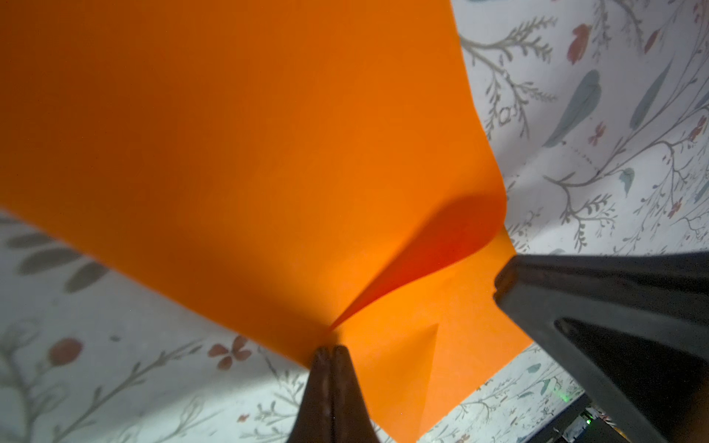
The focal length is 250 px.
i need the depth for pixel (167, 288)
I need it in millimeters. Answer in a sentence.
The camera sees pixel (167, 288) at a depth of 63 mm.
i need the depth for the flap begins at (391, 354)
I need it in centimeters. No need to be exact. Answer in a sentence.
Looking through the camera, the flap begins at (391, 354) is about 11 cm away.
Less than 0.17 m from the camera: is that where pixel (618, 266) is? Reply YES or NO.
YES
